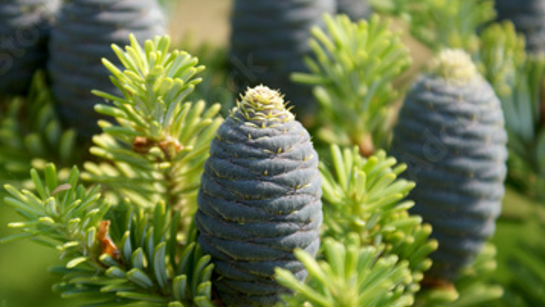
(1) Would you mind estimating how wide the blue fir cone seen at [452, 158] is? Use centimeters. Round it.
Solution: Just about 3 cm.
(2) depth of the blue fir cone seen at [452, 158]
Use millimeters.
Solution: About 283 mm from the camera.
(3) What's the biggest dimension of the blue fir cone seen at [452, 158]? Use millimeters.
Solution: I make the blue fir cone seen at [452, 158] about 58 mm.
